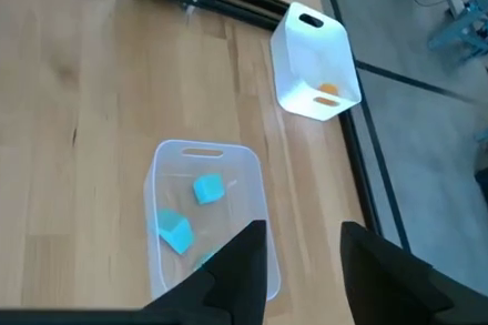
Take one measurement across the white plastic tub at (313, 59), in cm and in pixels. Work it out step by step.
Actual size ≈ 15.9 cm
Edges: (274, 69), (351, 52)
Size in pixels = √((351 − 274)² + (69 − 52)²) = 79 px
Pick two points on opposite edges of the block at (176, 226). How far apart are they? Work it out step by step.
Actual size ≈ 3.7 cm
Edges: (164, 239), (186, 217)
Size in pixels = √((186 − 164)² + (239 − 217)²) = 31 px
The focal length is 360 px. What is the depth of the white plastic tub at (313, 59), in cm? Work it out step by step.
Distance from the camera = focal length × actual size ÷ size in pixels = 360 × 15.9 ÷ 79 = 72.5 cm
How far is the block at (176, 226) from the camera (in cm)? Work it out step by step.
Distance from the camera = focal length × actual size ÷ size in pixels = 360 × 3.7 ÷ 31 = 43.0 cm
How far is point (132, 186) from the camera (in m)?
0.461
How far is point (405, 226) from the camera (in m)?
2.134
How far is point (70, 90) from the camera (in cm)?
46.3
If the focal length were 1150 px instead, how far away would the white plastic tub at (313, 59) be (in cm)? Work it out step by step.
Distance from the camera = focal length × actual size ÷ size in pixels = 1150 × 15.9 ÷ 79 = 231.5 cm
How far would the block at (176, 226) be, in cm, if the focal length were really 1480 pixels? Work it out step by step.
Distance from the camera = focal length × actual size ÷ size in pixels = 1480 × 3.7 ÷ 31 = 176.6 cm
